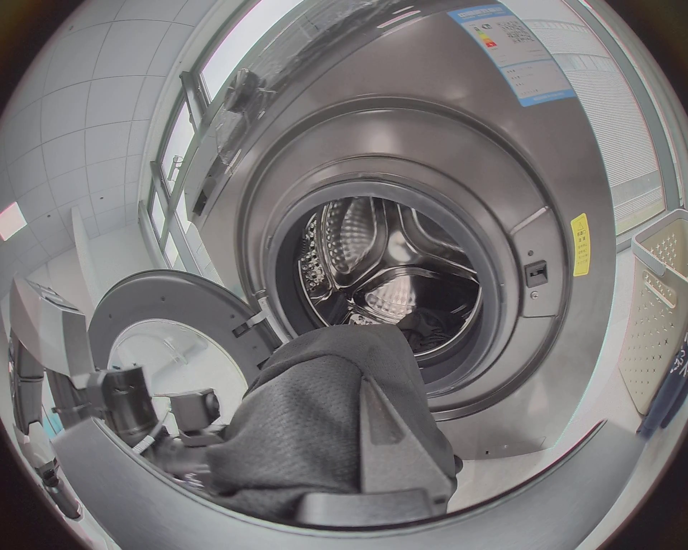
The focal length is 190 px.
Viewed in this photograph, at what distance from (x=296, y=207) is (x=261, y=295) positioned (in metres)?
0.19

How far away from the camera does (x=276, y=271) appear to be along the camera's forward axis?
27.0cm

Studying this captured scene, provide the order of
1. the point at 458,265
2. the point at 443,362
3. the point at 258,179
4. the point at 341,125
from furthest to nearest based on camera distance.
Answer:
the point at 458,265, the point at 443,362, the point at 258,179, the point at 341,125

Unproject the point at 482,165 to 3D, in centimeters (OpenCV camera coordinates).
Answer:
(10.8, -8.6, 11.3)

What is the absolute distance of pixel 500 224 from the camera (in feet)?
0.41

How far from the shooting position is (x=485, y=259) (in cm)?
13.7

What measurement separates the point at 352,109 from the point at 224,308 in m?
0.33

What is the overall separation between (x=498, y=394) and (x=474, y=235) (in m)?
0.23

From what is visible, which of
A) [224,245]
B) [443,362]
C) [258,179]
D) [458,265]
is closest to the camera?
[258,179]

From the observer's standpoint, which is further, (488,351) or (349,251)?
(349,251)

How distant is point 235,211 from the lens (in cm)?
24.5

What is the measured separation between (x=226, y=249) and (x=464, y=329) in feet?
1.36

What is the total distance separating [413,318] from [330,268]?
0.31 m

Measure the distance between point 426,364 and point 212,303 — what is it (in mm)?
375

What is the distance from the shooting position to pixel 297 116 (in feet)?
0.49

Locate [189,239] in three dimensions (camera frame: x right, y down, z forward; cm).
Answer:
(-204.3, -46.9, 198.1)

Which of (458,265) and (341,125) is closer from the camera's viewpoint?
(341,125)

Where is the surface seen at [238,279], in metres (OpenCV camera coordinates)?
(-0.196, 0.008, 0.314)

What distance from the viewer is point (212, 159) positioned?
21.5cm

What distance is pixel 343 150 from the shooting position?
158 mm

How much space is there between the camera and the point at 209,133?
21.4 cm

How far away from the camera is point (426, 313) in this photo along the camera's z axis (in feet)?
1.19

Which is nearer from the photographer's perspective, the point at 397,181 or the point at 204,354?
the point at 397,181
